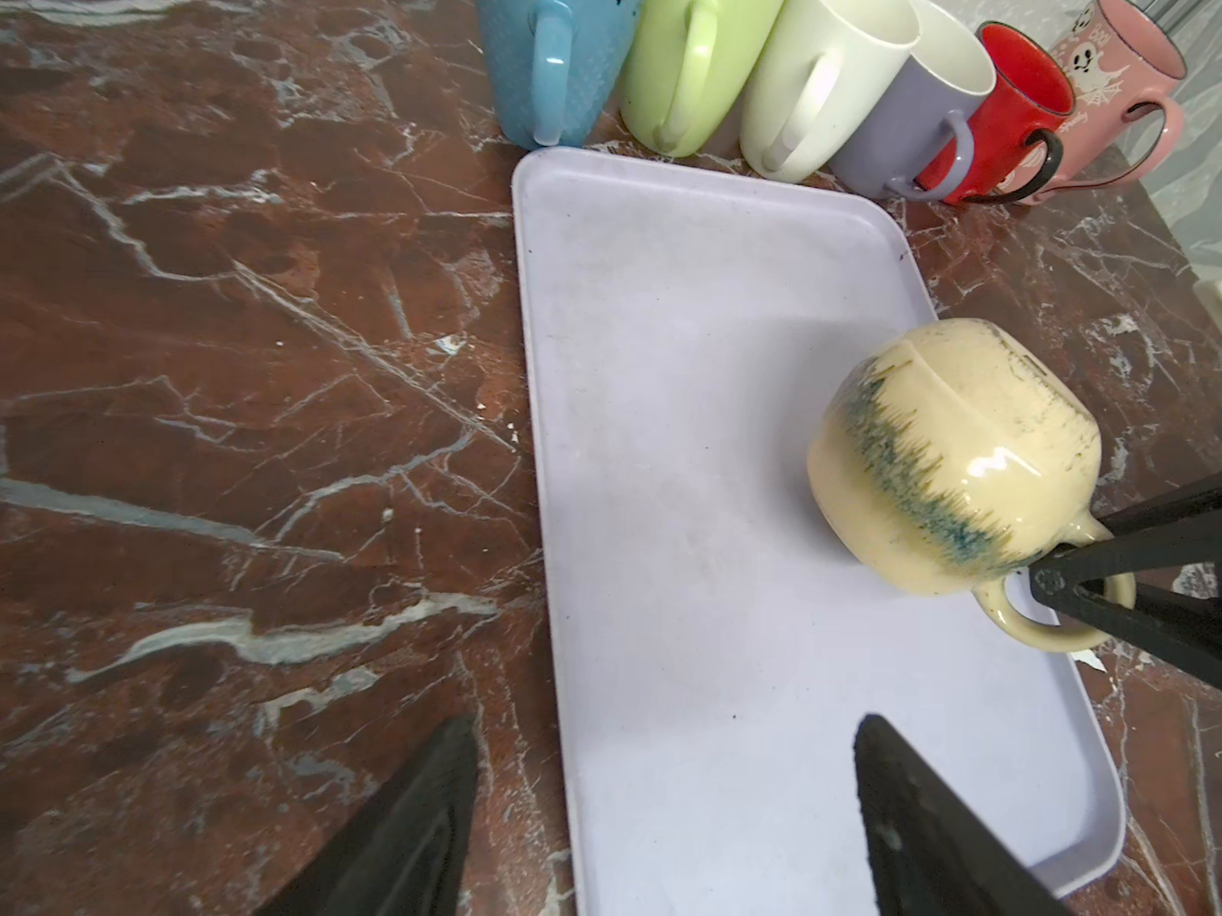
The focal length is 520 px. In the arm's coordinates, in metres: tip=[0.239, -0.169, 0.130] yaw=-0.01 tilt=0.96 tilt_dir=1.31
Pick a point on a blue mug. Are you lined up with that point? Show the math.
Blue mug: at (559, 43)
Going straight down, the gripper lands at: (562, 737)
Gap right in the image ~ -0.035 m
Gap up in the image ~ 0.241 m
Image right, in the arm's axes = (cos(yaw), sin(yaw)) = (cos(-0.01), sin(-0.01)) = (1.000, -0.010)
Image up, in the arm's axes = (-sin(yaw), cos(yaw)) = (0.010, 1.000)
Move = gap right * image right + gap up * image up = -0.035 * (1.000, -0.010) + 0.241 * (0.010, 1.000) = (-0.033, 0.241) m
Target = tip + move = (0.239, -0.169) + (-0.033, 0.241) = (0.206, 0.072) m
Distance to move = sqrt((-0.033)**2 + 0.241**2) = 0.243 m
Lined up (within 0.02 m)? 0.243 >= 0.02, so no
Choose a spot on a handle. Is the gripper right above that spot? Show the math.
Handle: at (1069, 636)
Going straight down, the gripper lands at: (562, 737)
Gap right in the image ~ 0.192 m
Gap up in the image ~ 0.032 m
Image right, in the arm's axes = (cos(yaw), sin(yaw)) = (cos(-0.01), sin(-0.01)) = (1.000, -0.010)
Image up, in the arm's axes = (-sin(yaw), cos(yaw)) = (0.010, 1.000)
Move = gap right * image right + gap up * image up = 0.192 * (1.000, -0.010) + 0.032 * (0.010, 1.000) = (0.192, 0.030) m
Target = tip + move = (0.239, -0.169) + (0.192, 0.030) = (0.431, -0.139) m
Distance to move = sqrt(0.192**2 + 0.030**2) = 0.194 m
Lined up (within 0.02 m)? 0.194 >= 0.02, so no
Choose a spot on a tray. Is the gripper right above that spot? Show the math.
Tray: at (712, 292)
Going straight down, the gripper lands at: (562, 737)
Gap right in the image ~ 0.069 m
Gap up in the image ~ 0.217 m
Image right, in the arm's axes = (cos(yaw), sin(yaw)) = (cos(-0.01), sin(-0.01)) = (1.000, -0.010)
Image up, in the arm's axes = (-sin(yaw), cos(yaw)) = (0.010, 1.000)
Move = gap right * image right + gap up * image up = 0.069 * (1.000, -0.010) + 0.217 * (0.010, 1.000) = (0.071, 0.216) m
Target = tip + move = (0.239, -0.169) + (0.071, 0.216) = (0.310, 0.047) m
Distance to move = sqrt(0.071**2 + 0.216**2) = 0.227 m
Lined up (within 0.02 m)? 0.227 >= 0.02, so no
